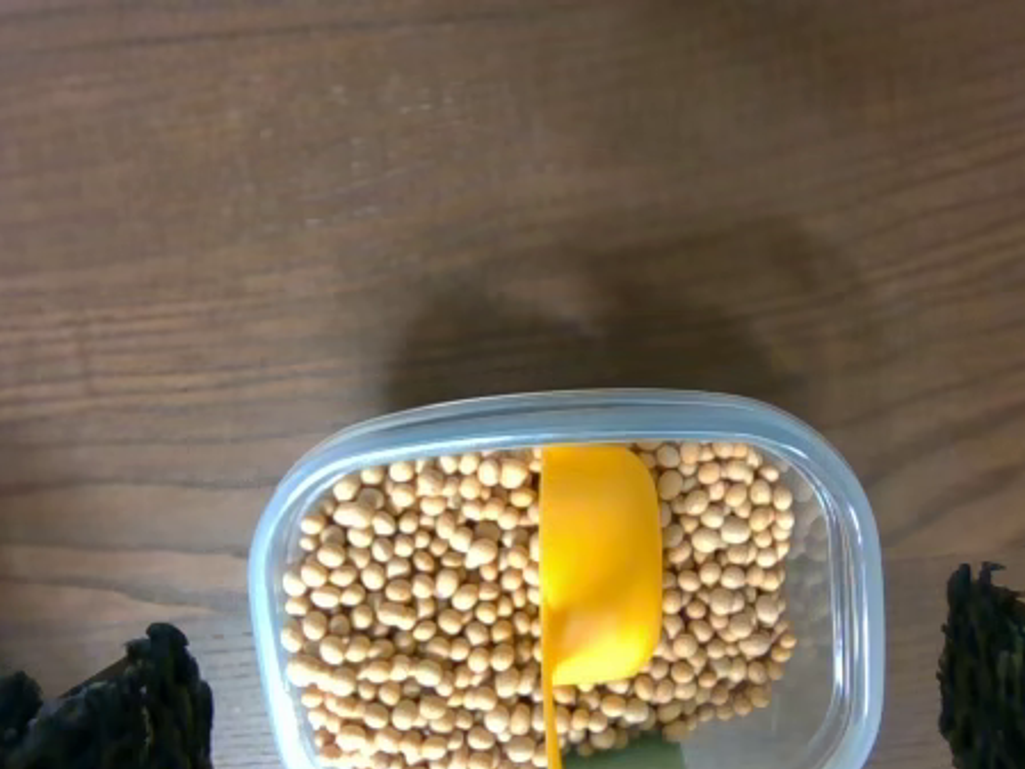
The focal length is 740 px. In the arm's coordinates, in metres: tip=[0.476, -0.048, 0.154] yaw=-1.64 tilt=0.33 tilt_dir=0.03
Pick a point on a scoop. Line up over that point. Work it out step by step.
Scoop: at (601, 560)
Where the gripper would land: (561, 501)
Gap right in the image ≈ 0.010 m
Gap up in the image ≈ -0.016 m
Image right, in the arm's axes = (cos(yaw), sin(yaw)) = (cos(-1.64), sin(-1.64)) = (-0.069, -0.998)
Image up, in the arm's axes = (-sin(yaw), cos(yaw)) = (0.998, -0.069)
Move = gap right · image right + gap up · image up = 0.010 · (-0.069, -0.998) + (-0.016) · (0.998, -0.069) = (-0.017, -0.009) m
Goal = tip + move = (0.476, -0.048) + (-0.017, -0.009) = (0.459, -0.057) m
Length of the move = √((-0.017)² + (-0.009)²) = 0.019 m
Lined up to begin with (within 0.02 m)? 0.019 < 0.02, so yes
